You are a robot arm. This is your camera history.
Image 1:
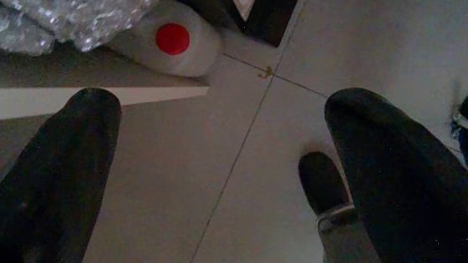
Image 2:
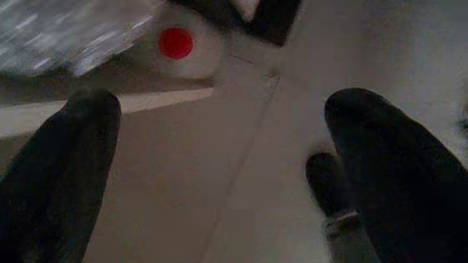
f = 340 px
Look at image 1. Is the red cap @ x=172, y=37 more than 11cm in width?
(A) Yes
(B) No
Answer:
B
